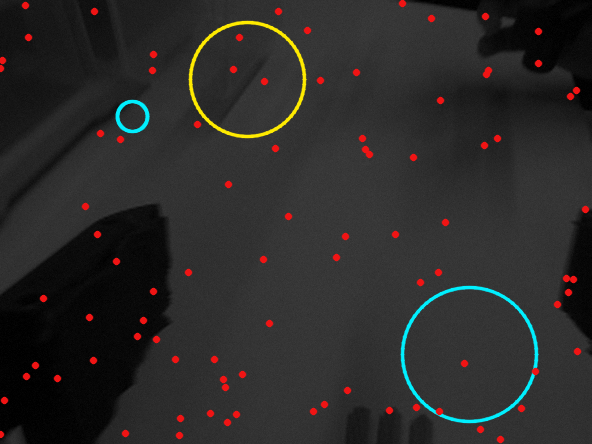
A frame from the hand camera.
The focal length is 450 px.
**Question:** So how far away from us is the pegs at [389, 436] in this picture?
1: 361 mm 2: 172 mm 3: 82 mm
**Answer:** 2

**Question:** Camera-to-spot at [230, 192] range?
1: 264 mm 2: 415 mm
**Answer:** 1

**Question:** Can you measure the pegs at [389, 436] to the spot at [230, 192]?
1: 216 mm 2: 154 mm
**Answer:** 2

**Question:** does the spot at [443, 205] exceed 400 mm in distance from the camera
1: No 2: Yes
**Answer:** 1

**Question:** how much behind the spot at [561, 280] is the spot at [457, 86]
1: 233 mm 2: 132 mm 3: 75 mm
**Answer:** 2

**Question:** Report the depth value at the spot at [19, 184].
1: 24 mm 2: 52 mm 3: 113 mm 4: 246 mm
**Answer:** 4

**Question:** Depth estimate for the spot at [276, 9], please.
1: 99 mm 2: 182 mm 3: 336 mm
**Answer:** 3

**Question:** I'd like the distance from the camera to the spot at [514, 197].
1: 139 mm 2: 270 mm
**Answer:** 2

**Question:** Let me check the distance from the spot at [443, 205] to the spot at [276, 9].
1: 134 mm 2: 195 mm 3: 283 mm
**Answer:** 2

